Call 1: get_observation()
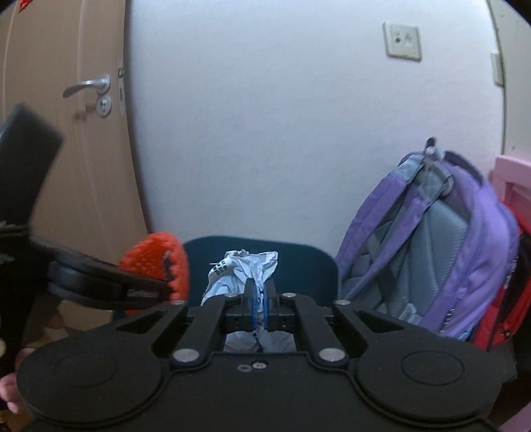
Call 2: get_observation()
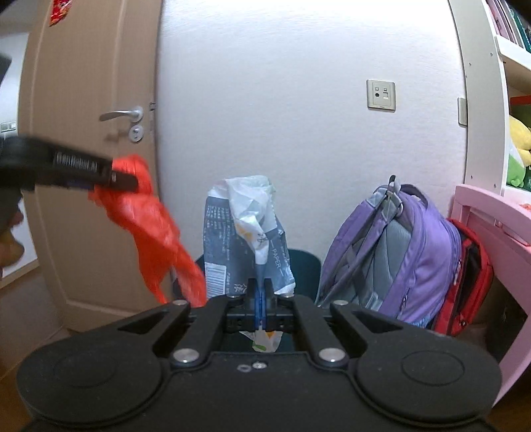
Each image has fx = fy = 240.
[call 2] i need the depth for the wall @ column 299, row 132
Roughly 25.7 inches.

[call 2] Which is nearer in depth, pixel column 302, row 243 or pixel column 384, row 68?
Pixel column 384, row 68.

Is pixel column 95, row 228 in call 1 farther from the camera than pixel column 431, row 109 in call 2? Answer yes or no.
Yes.

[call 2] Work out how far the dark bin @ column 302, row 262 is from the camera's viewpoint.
Roughly 18.6 inches.

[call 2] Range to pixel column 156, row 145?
Roughly 30.4 inches.

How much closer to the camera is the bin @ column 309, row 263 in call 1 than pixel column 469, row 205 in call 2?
5.6 inches.

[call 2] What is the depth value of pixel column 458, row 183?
Roughly 21.8 inches.

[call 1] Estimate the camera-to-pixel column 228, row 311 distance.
Roughly 3.7 inches.

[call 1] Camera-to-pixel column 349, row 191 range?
Roughly 21.1 inches.

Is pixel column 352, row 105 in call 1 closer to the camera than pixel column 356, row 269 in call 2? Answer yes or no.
Yes.

